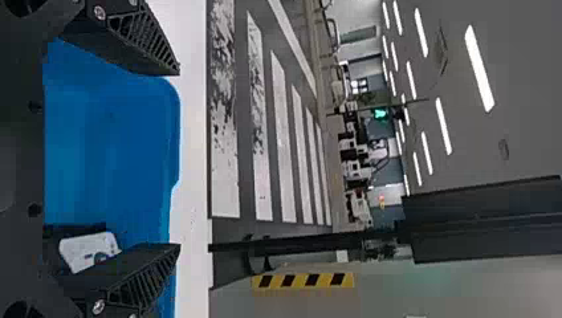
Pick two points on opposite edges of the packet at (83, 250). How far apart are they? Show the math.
Physical size ≈ 4.9 cm
Edges: (64, 258), (115, 238)
Apparent size = √((115 - 64)² + (258 - 238)²) = 55 px
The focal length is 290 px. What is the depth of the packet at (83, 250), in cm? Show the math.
Distance = focal length · physical size / apparent size = 290 · 4.9 / 55 = 25.8 cm
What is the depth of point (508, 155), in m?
3.41
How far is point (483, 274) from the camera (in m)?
1.76
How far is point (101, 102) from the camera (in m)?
0.32
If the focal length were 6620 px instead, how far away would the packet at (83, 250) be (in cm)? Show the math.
Distance = focal length · physical size / apparent size = 6620 · 4.9 / 55 = 589.8 cm
